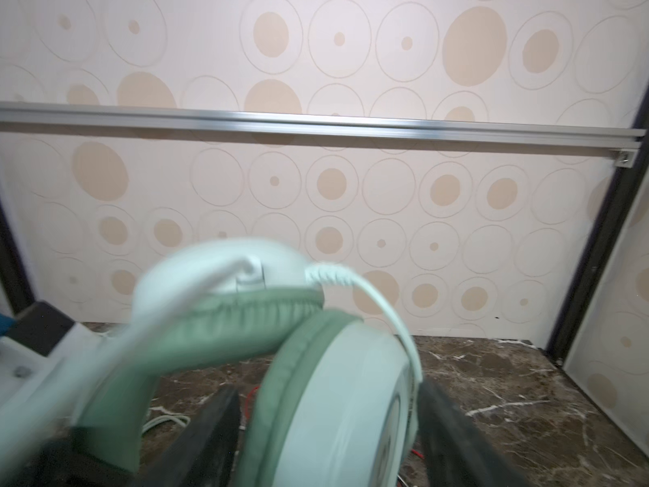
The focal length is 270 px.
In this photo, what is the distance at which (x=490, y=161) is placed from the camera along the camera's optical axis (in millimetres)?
509

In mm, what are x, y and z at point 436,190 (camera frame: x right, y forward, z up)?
(220, 532, 98)

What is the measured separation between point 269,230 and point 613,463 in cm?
65.3

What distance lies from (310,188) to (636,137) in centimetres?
58.1

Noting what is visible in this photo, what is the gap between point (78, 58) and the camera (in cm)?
46.3

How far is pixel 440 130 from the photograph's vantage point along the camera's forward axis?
1.528 ft

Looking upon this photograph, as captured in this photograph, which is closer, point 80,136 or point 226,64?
point 226,64

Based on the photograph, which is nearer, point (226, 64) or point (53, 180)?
point (226, 64)

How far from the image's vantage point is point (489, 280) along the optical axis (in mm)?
597

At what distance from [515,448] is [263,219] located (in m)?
0.554

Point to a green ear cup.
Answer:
[340, 401]

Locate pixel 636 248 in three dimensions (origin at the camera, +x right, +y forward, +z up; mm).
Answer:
(574, 492, -8)

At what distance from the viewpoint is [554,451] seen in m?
0.410

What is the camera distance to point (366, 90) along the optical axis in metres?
0.470

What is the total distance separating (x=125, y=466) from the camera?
0.174 m

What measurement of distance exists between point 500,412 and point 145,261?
2.420 ft

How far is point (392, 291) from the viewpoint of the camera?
613 millimetres
